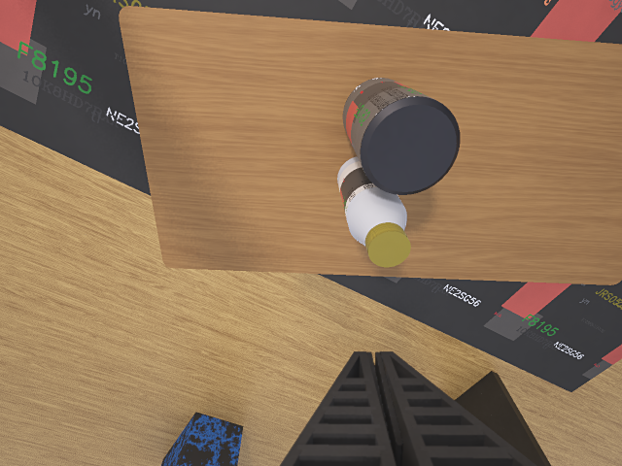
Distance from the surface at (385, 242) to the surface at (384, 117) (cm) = 8.2
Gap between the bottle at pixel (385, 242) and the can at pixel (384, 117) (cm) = 0.9
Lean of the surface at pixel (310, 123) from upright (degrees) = 90
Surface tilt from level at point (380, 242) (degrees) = 1
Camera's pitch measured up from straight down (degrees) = 30
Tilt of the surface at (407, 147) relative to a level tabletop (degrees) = 0
